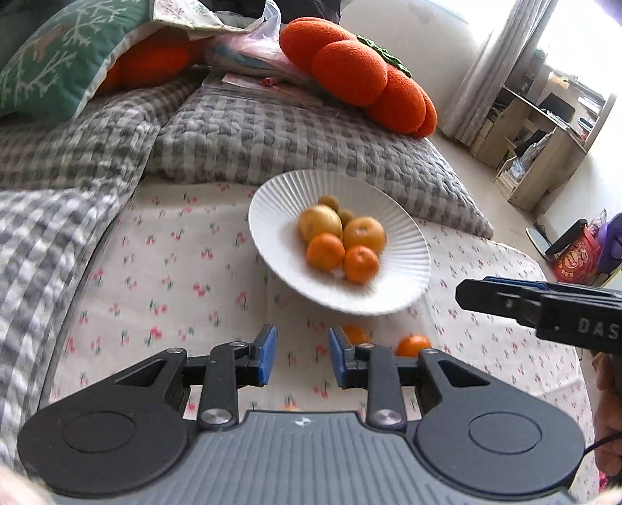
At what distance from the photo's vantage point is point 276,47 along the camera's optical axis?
0.478 m

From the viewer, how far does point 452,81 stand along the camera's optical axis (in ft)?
5.805

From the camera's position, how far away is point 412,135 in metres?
0.507

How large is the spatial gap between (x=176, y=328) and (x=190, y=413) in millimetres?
79

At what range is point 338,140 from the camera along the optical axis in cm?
39.8

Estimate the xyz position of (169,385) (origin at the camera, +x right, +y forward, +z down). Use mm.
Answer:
(-38, 71, 34)

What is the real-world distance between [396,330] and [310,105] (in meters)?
0.392

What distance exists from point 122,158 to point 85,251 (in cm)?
13.5

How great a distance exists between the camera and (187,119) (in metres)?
0.345

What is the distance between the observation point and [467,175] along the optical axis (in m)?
1.674

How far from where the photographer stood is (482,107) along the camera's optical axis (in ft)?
5.600

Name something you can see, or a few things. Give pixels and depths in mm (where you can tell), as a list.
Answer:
- grey checked quilt (292, 136): 372 mm
- wooden shelf (549, 165)
- cherry-print cloth (175, 272): 273 mm
- red bag (575, 260)
- green pillow (51, 62)
- white ribbed plate (272, 202): 319 mm

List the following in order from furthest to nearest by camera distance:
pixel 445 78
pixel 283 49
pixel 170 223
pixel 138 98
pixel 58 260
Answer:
pixel 445 78, pixel 283 49, pixel 138 98, pixel 170 223, pixel 58 260

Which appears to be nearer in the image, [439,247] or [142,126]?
[142,126]

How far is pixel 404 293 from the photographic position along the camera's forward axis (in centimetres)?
28.2

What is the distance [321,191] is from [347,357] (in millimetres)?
292

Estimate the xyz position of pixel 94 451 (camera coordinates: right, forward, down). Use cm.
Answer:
(-4.5, 4.0, 4.0)

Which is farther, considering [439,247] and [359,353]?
[439,247]
